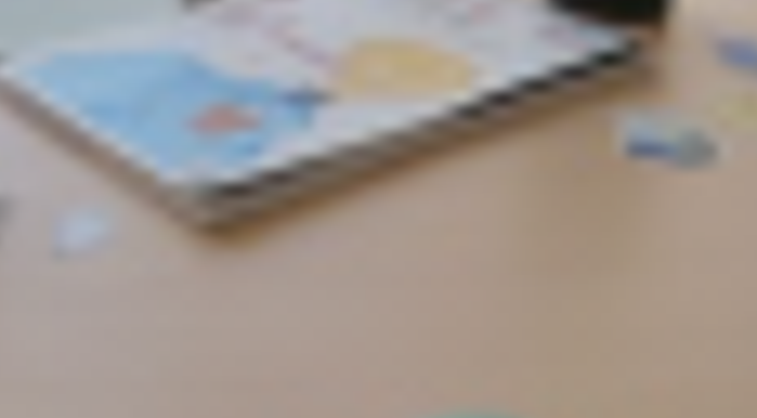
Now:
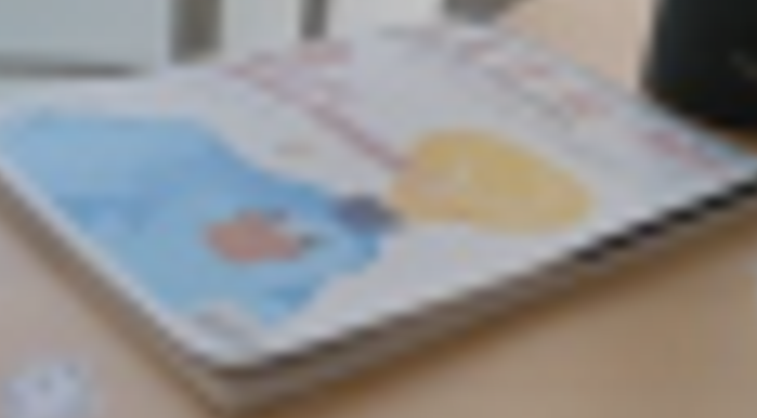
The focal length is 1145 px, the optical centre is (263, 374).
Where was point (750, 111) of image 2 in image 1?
[633, 5]
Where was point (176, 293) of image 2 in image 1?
[169, 158]
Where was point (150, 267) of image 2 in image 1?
[149, 145]
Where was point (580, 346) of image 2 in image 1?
[467, 172]
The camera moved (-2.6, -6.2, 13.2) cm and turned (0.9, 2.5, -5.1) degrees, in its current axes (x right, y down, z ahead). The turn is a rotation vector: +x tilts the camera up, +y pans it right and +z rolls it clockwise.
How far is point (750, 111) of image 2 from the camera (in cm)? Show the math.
In image 1: (633, 5)
Lens distortion: too large to triangulate
Estimated depth ~ 49.6 cm
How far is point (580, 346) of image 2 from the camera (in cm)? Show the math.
In image 1: (467, 172)
Lens distortion: too large to triangulate
Estimated depth ~ 34.7 cm
